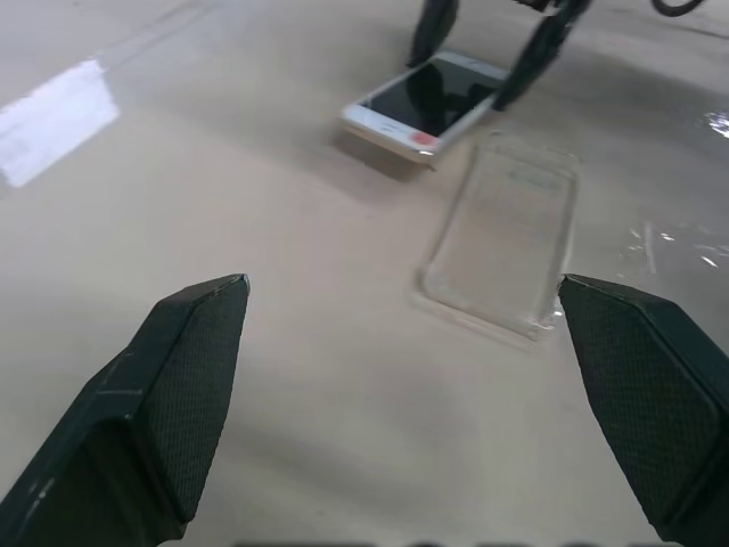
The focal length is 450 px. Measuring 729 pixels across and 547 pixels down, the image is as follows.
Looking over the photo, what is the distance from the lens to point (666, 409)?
6.5 centimetres

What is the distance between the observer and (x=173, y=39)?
0.279 m

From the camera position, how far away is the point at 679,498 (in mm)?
63

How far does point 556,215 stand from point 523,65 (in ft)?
0.312

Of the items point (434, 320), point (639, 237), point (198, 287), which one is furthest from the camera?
point (639, 237)

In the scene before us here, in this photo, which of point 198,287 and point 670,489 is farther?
point 198,287

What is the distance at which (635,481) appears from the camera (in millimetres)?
72

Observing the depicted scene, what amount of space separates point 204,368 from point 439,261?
0.139 meters

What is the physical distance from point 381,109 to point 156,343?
20.5 cm

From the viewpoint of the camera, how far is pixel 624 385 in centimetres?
7.5

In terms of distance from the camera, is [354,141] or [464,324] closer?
[464,324]

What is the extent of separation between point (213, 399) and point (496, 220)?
0.173m

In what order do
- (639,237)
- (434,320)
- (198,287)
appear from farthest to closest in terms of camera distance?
1. (639,237)
2. (434,320)
3. (198,287)

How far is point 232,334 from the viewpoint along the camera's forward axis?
93 millimetres

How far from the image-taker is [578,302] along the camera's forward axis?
93mm

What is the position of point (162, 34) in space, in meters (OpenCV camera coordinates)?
(-0.128, -0.153, 0.281)

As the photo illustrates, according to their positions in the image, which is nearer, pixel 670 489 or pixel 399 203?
pixel 670 489

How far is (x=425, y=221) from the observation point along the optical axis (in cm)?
21.4

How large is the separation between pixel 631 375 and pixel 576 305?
0.92 inches

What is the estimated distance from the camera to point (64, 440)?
0.054 metres

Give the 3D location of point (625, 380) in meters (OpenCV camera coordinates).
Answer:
(0.044, 0.018, 0.074)

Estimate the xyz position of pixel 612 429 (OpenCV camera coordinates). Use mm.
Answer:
(44, 27, 79)

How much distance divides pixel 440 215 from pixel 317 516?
14.6cm
